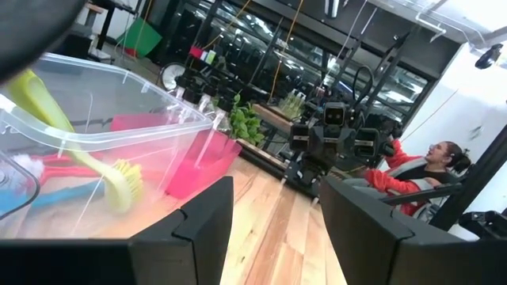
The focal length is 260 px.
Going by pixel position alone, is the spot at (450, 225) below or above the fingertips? Below.
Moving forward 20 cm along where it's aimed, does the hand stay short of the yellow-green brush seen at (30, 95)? No.
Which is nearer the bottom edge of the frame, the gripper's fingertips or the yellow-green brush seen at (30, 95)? The gripper's fingertips.
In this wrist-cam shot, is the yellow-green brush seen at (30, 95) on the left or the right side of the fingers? Left.
